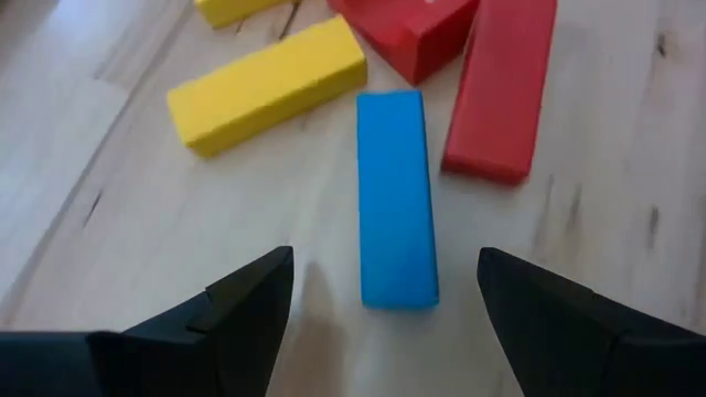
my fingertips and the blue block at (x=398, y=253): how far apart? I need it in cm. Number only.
0.5

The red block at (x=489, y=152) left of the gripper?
No

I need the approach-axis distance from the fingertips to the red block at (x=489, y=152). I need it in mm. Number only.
23

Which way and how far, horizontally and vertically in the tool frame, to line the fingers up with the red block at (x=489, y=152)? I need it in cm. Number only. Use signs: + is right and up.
3.5, 3.0

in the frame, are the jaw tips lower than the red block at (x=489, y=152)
Yes

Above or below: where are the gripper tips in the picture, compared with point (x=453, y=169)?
Below

